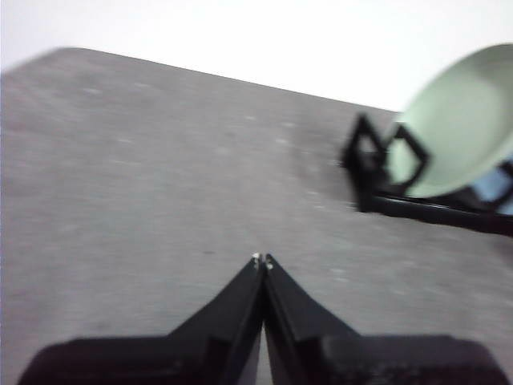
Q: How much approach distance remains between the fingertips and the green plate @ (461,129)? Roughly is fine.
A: About 31cm along the axis.
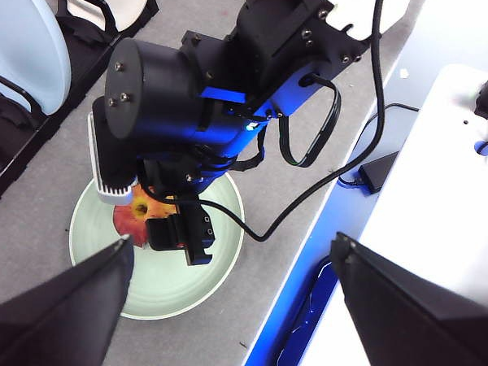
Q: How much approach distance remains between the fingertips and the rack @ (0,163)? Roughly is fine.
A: About 33cm along the axis.
